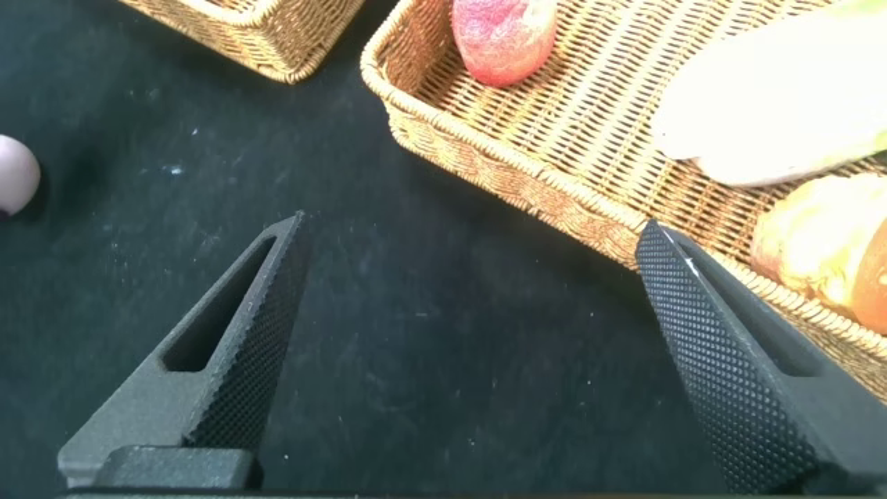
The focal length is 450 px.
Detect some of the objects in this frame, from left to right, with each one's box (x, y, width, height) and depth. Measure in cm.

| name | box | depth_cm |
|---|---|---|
| wicker basket | [122, 0, 241, 83] | 32.4 |
| wicker basket | [362, 0, 525, 402] | 30.0 |
| red peach | [452, 0, 105, 87] | 27.0 |
| white long vegetable | [651, 0, 236, 186] | 21.5 |

